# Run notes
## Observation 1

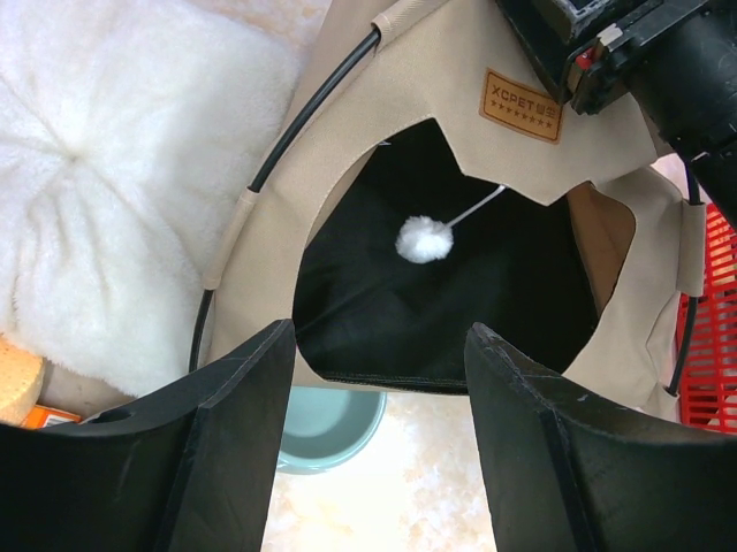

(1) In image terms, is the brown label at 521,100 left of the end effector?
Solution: No.
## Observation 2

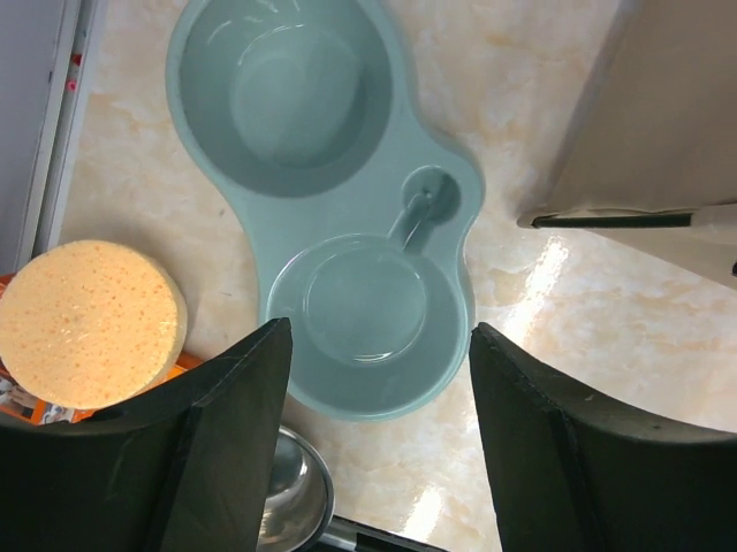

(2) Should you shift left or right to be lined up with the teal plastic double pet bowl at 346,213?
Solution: Left.
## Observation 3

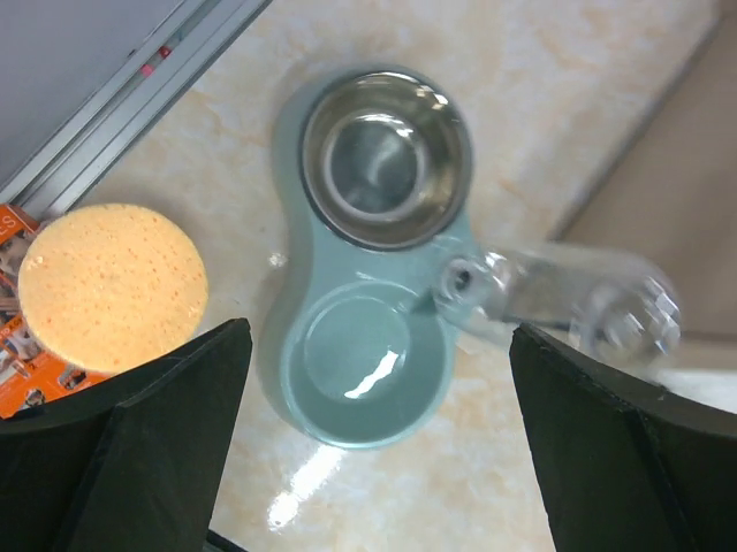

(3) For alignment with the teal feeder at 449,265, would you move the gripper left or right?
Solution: Right.
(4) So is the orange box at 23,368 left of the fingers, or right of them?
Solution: Left.
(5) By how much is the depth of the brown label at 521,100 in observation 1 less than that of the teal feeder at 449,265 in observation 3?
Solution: 6.1 cm.
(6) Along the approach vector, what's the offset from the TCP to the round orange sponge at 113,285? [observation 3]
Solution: 9.1 cm.
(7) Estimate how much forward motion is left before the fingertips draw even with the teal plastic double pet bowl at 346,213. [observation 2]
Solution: 12.0 cm.
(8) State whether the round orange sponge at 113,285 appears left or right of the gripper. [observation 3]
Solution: Left.
